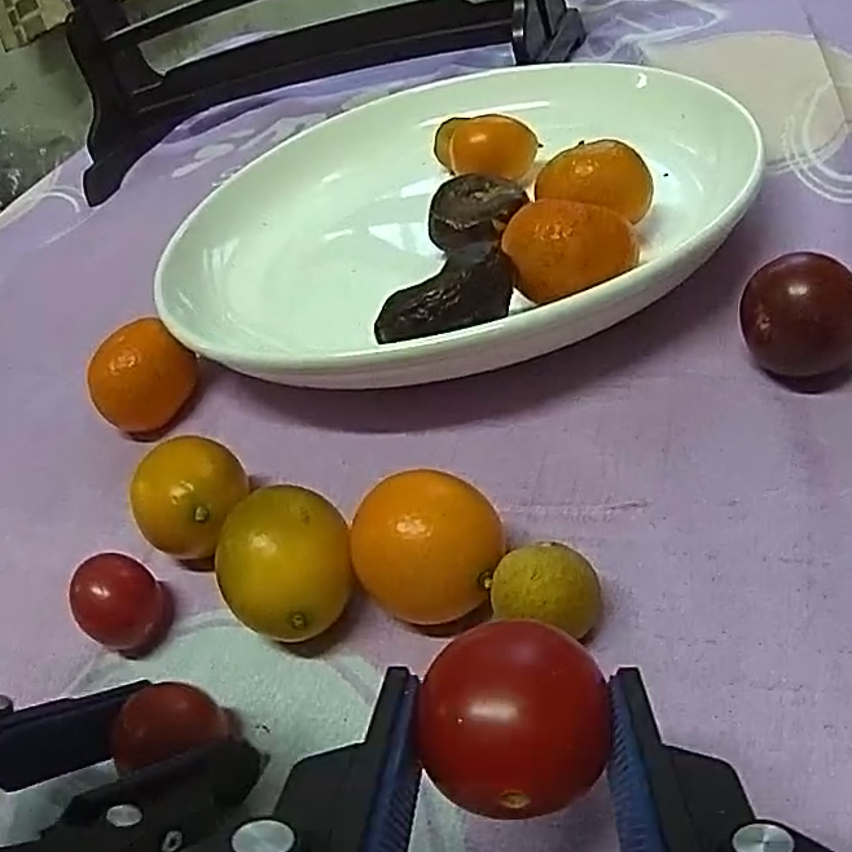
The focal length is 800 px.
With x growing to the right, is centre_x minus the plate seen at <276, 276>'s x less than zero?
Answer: No
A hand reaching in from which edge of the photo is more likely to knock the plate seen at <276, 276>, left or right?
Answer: Left
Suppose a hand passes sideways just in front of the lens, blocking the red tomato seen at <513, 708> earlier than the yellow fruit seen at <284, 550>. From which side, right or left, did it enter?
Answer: Right
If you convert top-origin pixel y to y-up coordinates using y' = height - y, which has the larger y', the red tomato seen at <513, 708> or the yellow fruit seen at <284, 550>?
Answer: The yellow fruit
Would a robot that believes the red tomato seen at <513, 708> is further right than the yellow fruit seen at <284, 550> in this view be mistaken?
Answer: No
